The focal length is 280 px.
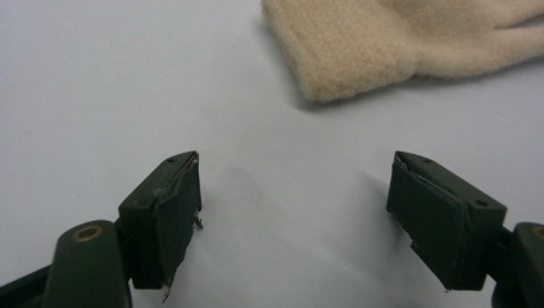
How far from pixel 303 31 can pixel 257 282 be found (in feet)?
0.36

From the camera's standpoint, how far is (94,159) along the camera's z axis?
117mm

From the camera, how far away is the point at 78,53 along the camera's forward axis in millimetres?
148

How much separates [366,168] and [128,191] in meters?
0.10

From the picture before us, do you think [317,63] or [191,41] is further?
[191,41]

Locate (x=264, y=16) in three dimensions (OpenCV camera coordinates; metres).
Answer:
(-0.003, -0.073, 0.148)

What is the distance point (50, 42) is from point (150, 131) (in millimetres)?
89

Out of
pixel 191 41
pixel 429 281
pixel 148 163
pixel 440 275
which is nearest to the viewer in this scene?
pixel 440 275

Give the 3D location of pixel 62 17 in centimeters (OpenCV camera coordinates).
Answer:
(-12.2, -8.0, 16.2)

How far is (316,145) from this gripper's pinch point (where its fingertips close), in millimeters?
16

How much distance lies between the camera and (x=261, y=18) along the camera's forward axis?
0.529 ft

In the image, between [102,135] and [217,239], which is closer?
[217,239]

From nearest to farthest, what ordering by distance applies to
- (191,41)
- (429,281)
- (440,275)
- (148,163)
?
(440,275), (429,281), (148,163), (191,41)

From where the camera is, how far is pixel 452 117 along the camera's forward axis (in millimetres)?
127

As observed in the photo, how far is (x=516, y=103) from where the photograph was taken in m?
0.13

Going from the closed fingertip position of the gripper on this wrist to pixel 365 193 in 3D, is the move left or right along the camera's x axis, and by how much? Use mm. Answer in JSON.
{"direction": "right", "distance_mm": 28}

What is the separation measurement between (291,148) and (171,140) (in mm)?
53

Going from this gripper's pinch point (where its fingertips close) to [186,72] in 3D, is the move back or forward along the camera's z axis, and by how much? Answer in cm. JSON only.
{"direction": "forward", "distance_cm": 2.9}

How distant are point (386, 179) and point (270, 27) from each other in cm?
10.4

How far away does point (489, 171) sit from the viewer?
11.4cm

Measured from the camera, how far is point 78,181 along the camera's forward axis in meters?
0.11

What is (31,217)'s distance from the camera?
105 mm

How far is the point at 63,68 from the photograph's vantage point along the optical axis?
0.467ft

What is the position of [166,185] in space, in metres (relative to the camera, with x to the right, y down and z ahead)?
(-0.027, 0.008, 0.070)

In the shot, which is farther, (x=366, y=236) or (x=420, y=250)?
(x=366, y=236)

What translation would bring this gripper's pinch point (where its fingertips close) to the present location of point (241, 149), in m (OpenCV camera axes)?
(-0.021, -0.008, 0.007)

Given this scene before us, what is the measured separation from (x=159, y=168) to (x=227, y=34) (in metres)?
0.10
